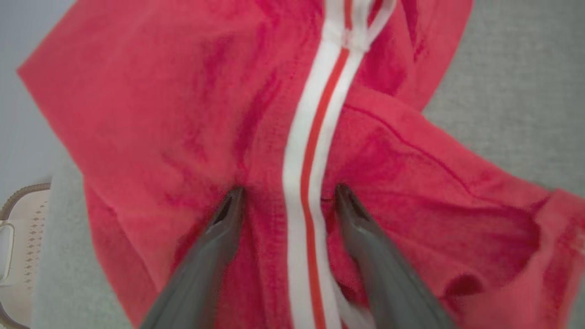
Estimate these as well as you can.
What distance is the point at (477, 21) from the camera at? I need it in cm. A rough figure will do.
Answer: 13 centimeters
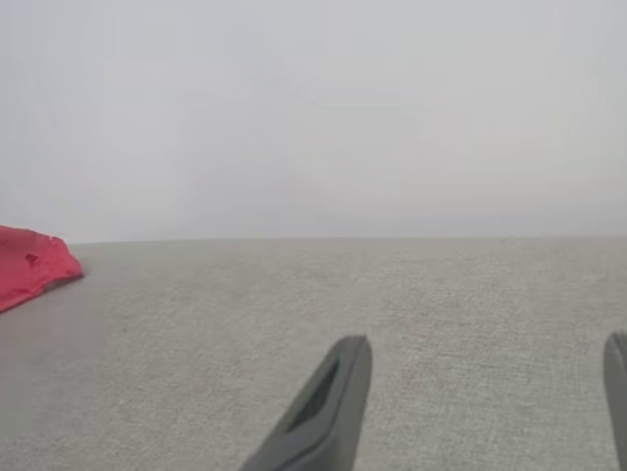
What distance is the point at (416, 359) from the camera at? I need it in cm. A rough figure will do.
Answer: 27 centimeters
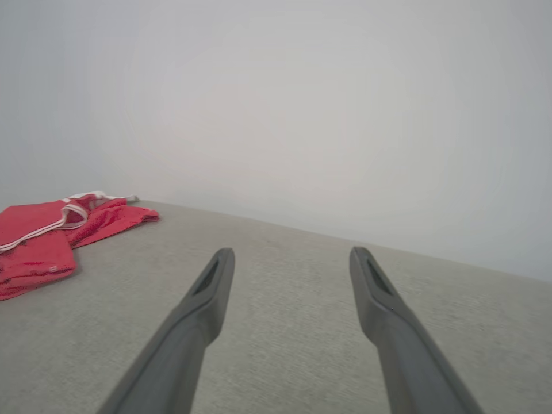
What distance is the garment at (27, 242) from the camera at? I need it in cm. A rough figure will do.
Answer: 38 centimeters
